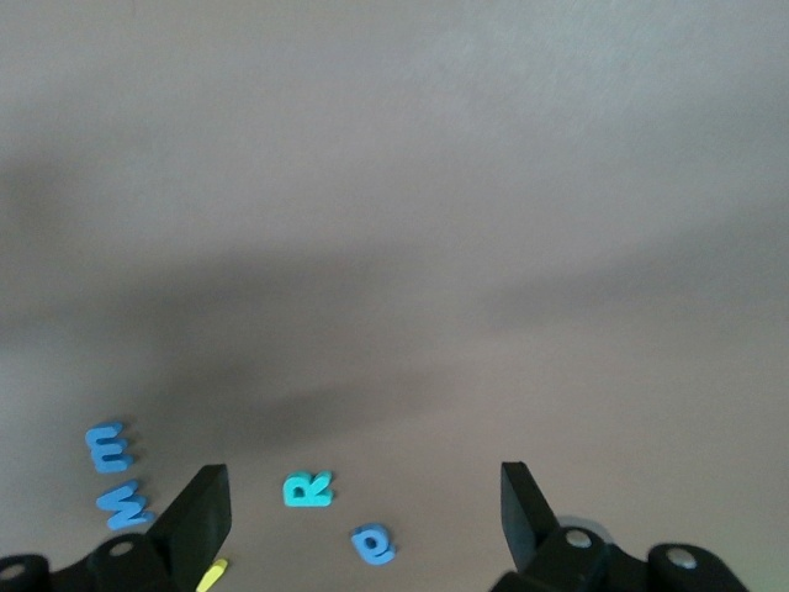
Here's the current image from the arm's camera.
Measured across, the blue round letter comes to 1.1 in.
